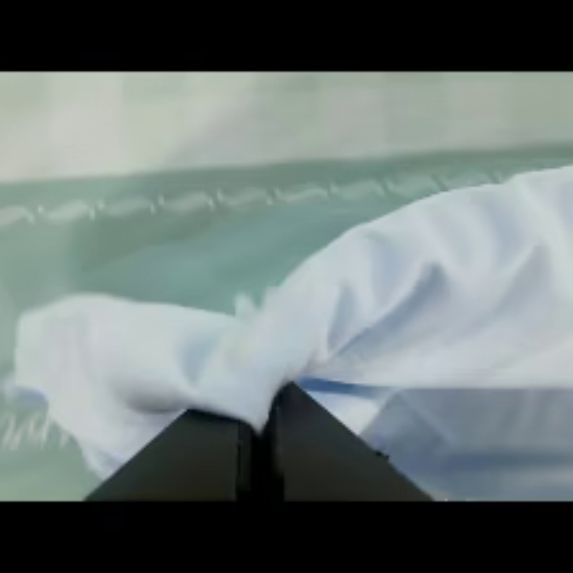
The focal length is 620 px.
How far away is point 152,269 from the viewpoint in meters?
0.37

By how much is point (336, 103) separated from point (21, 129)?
18.7 cm

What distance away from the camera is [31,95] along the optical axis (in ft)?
1.17

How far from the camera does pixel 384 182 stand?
383 millimetres

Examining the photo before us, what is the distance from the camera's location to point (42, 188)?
0.36 meters

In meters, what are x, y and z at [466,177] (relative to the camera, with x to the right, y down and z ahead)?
(0.126, -0.075, 0.388)

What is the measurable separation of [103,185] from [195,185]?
55 mm

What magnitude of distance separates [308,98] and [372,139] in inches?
1.84

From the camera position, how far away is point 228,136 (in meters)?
0.37

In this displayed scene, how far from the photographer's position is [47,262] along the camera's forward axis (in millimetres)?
367

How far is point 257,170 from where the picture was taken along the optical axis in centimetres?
37.5

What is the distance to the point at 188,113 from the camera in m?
0.37

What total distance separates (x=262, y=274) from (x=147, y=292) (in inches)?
2.80

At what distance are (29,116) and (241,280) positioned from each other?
157mm

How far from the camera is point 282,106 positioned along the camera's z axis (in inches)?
14.69

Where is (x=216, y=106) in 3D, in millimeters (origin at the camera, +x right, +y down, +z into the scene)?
(-31, -115, 369)

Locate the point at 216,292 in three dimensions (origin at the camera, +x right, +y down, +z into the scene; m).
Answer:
(-0.031, -0.002, 0.379)

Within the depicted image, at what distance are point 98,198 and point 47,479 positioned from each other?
178 millimetres
